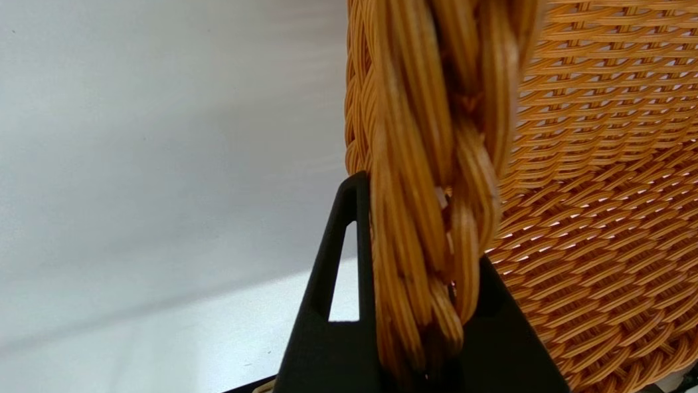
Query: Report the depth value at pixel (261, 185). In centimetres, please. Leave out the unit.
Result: 21
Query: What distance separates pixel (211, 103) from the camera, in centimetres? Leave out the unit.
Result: 18
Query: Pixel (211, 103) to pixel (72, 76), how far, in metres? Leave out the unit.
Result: 0.05
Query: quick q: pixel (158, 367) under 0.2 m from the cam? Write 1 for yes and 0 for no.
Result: 0
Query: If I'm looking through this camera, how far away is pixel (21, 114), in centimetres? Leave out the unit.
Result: 16
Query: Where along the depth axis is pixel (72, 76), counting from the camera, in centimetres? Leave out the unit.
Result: 16
